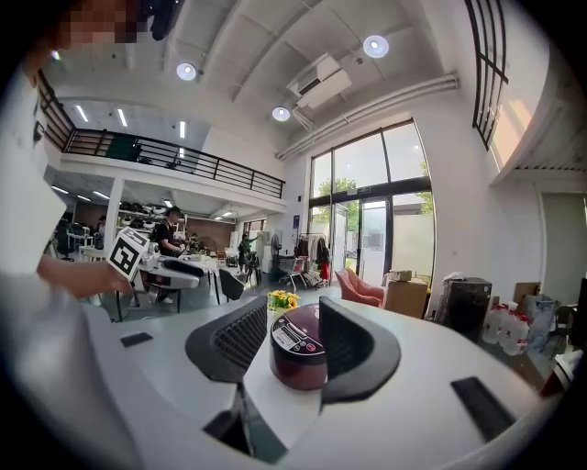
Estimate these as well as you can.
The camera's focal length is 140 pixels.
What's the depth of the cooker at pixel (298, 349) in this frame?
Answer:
0.30 m
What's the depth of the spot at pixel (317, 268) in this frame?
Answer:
3.74 m
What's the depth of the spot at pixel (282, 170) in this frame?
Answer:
5.63 m
